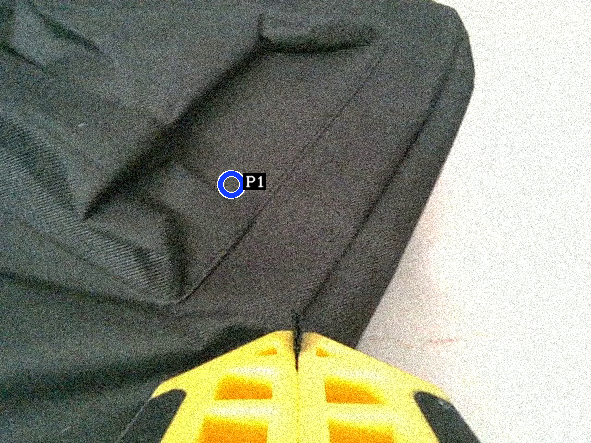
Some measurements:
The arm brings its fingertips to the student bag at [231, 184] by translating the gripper 30 millimetres left, 14 millimetres up and 83 millimetres forward.
